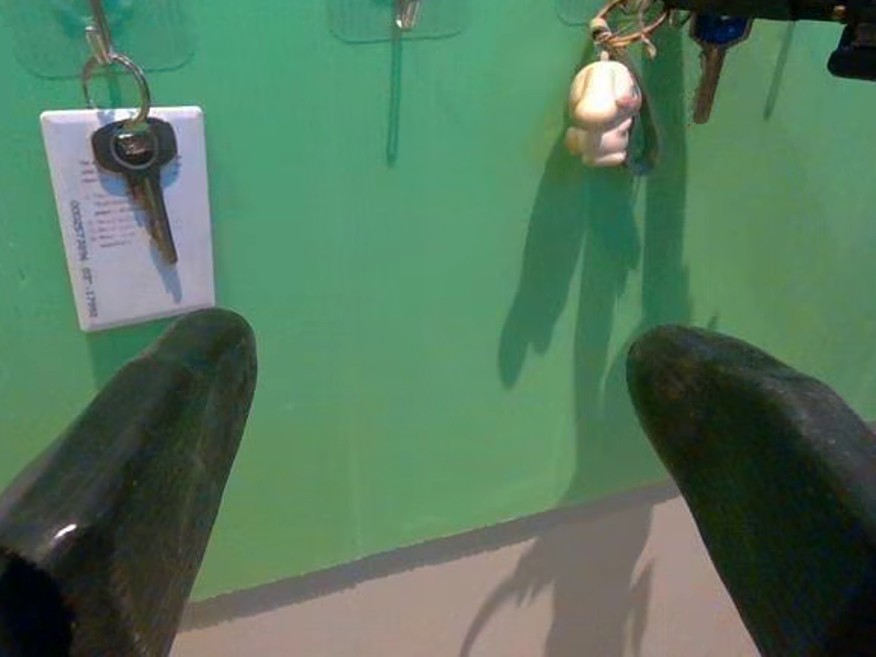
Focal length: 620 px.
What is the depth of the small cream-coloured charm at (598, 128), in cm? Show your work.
Actual span ~ 4.0 cm
Opposite edges: (589, 165), (615, 61)
Span in pixels = sqrt((615 - 589)**2 + (165 - 61)**2) = 107 px
Distance from the camera = focal length * actual span / span in pixels = 620 * 4.0 / 107 = 23.2 cm
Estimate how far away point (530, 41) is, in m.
0.246
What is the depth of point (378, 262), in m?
0.276
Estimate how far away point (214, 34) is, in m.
0.212
